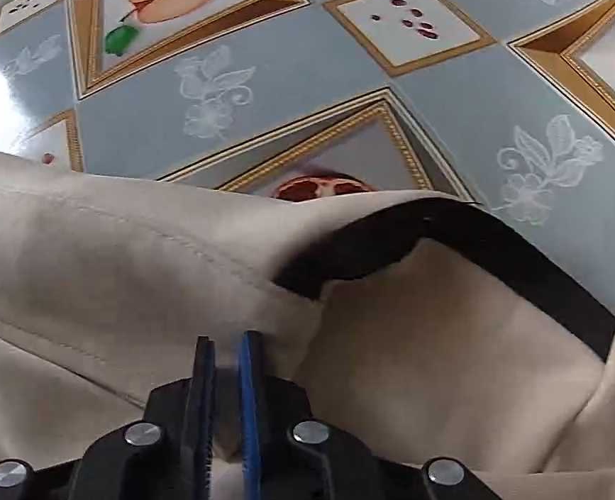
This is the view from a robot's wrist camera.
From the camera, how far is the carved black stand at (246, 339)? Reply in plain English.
I can't spot any carved black stand.
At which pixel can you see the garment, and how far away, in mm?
(89, 258), 121 mm
